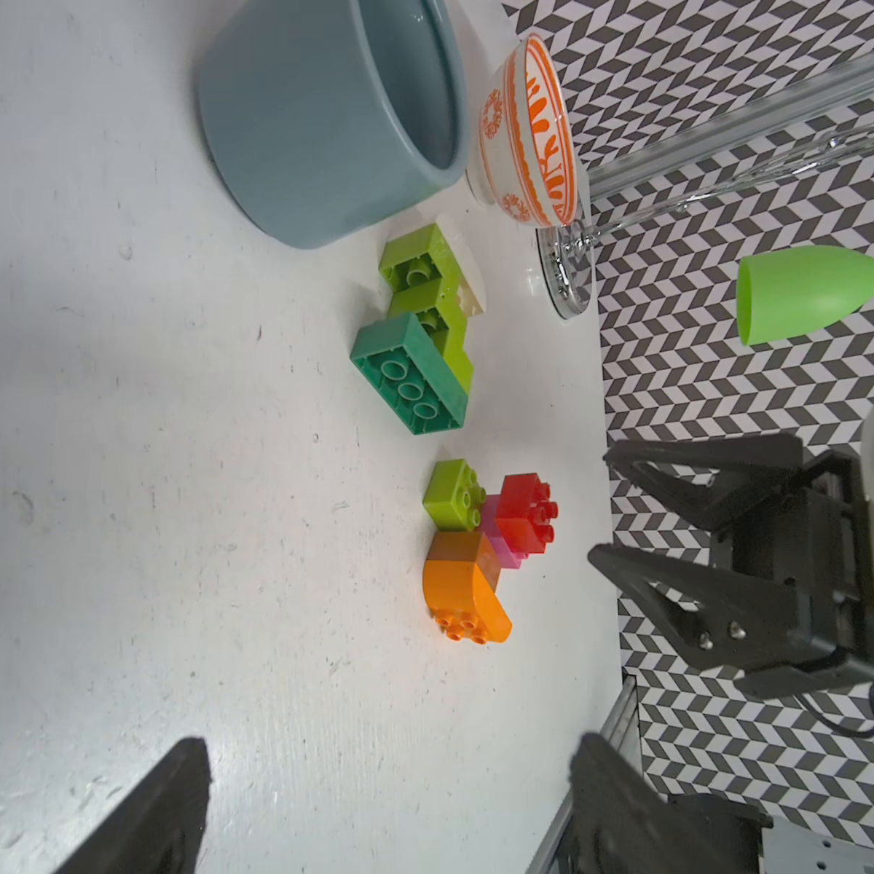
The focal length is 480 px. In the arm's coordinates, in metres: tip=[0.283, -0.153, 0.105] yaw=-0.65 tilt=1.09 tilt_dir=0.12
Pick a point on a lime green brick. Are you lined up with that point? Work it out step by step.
Lime green brick: at (452, 502)
Where the gripper would land if it went straight down: (132, 686)
Error right in the image ≈ 0.171 m
Error up in the image ≈ 0.070 m
Image right, in the arm's axes = (cos(yaw), sin(yaw)) = (cos(-0.65), sin(-0.65)) = (0.796, -0.605)
Image up, in the arm's axes = (-sin(yaw), cos(yaw)) = (0.605, 0.796)
Move = error right × image right + error up × image up = 0.171 × (0.796, -0.605) + 0.070 × (0.605, 0.796) = (0.178, -0.048) m
Target = tip + move = (0.283, -0.153) + (0.178, -0.048) = (0.461, -0.201) m
Distance to move = √(0.178² + (-0.048)²) = 0.184 m
Lined up (within 0.02 m)? 0.184 ≥ 0.02, so no
